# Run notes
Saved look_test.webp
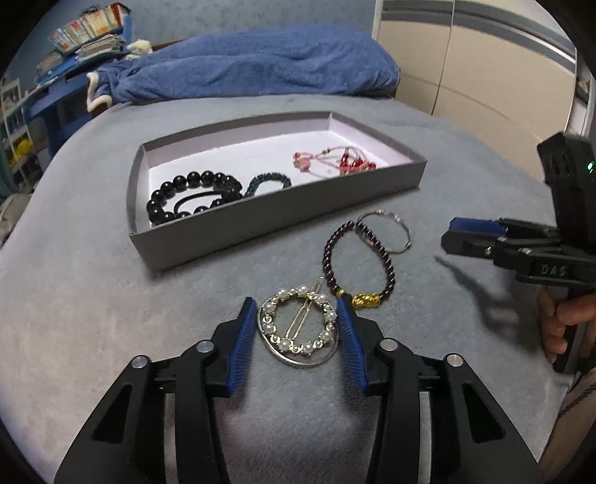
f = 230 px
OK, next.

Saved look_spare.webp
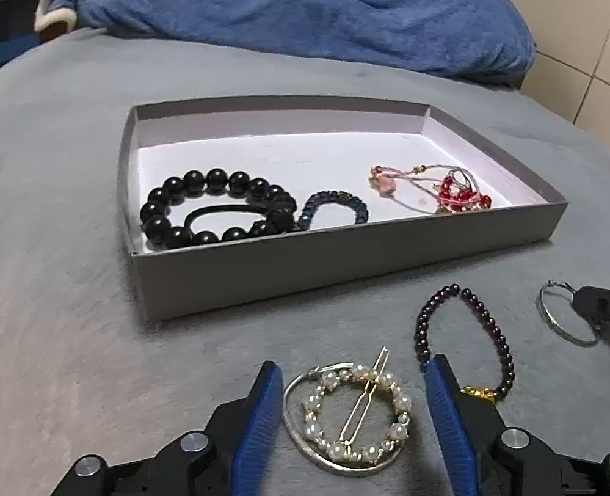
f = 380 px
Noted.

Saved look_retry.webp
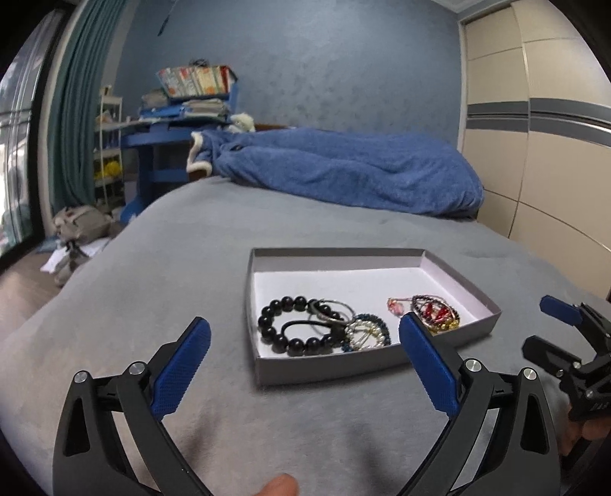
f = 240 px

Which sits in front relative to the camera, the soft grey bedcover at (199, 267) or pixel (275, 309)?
Pixel (275, 309) sits closer.
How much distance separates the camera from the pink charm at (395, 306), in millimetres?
Approximately 269 mm.
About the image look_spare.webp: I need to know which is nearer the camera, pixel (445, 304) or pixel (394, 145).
Closer: pixel (445, 304)
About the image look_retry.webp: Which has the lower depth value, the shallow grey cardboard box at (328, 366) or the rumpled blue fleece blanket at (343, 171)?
The shallow grey cardboard box is in front.
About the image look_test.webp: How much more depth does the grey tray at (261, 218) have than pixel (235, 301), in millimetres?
24 mm more distance.
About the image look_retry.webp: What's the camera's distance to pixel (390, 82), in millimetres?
I'd say 1432 mm.
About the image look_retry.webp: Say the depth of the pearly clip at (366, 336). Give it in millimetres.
The pearly clip at (366, 336) sits about 224 mm away.
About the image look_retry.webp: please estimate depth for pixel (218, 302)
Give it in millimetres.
Somewhere near 251 mm.
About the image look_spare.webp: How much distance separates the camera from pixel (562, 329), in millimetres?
It's roughly 175 mm from the lens.
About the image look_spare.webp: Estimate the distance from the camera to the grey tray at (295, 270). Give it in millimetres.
About 161 mm.
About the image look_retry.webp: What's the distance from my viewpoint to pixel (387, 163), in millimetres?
Estimated at 1022 mm.
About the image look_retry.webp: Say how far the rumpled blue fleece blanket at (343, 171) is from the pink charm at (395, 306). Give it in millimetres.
Just about 792 mm.
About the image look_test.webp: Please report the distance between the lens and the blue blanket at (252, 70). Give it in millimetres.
I'd say 700 mm.
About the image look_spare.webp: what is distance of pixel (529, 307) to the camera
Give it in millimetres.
It's about 188 mm away.
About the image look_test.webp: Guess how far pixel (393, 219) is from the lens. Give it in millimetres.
I'd estimate 195 mm.
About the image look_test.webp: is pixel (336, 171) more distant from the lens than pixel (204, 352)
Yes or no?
Yes
